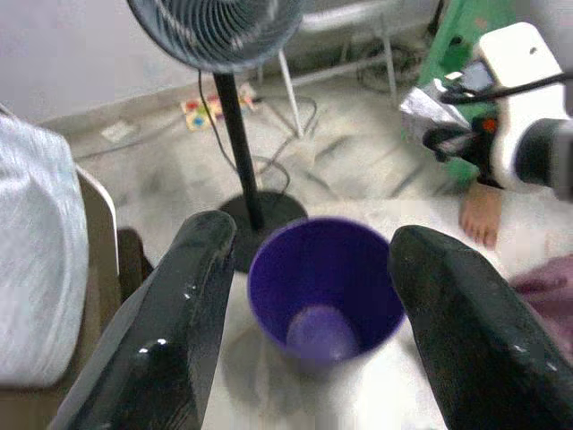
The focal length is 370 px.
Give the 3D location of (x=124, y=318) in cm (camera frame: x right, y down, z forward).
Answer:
(-2.8, 1.8, 6.1)

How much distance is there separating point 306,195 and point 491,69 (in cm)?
89.8

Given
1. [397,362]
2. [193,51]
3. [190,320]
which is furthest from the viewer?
[397,362]

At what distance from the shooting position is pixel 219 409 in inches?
30.79

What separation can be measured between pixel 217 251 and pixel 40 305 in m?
0.206

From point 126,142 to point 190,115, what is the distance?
0.261 m

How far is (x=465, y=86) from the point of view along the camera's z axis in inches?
9.89

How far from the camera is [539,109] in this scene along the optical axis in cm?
23.9

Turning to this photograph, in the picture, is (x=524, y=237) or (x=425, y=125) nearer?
(x=425, y=125)

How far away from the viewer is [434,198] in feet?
3.683

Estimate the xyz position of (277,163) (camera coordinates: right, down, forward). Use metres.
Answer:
(-0.040, -0.173, 1.233)

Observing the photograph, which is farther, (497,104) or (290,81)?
(290,81)

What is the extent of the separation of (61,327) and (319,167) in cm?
103.9

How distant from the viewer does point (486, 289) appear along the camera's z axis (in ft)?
0.215

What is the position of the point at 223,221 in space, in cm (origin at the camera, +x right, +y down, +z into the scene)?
(-1.7, 0.2, 9.4)

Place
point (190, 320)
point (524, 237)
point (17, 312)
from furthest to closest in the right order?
point (524, 237), point (17, 312), point (190, 320)

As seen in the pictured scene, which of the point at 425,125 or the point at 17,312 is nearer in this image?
the point at 17,312

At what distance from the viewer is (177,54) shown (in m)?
0.526

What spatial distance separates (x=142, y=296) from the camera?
6.3cm

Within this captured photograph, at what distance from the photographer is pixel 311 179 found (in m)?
1.181

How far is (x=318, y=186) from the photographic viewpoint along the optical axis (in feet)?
3.807

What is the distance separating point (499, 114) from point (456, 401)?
0.251 metres

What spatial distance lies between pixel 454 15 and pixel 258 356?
3.534 ft
